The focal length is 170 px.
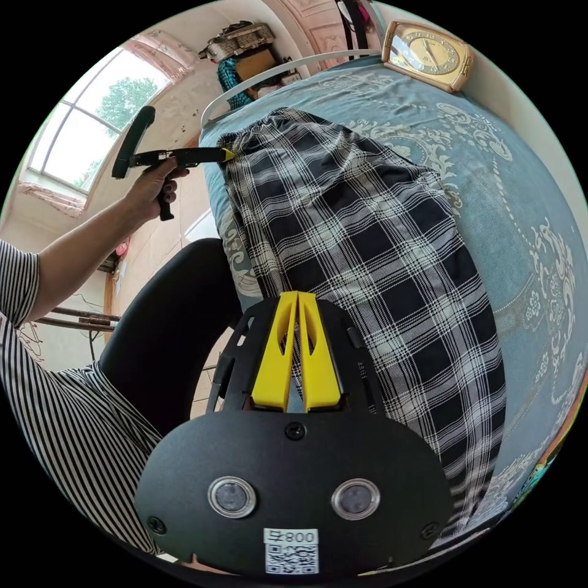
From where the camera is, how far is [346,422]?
1.83 inches

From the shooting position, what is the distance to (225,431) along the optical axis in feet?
0.140

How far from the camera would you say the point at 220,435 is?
0.041 m

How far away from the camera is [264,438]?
4.2 cm

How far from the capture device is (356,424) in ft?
0.150

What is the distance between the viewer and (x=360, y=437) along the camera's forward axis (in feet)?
0.137

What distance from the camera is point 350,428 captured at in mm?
45
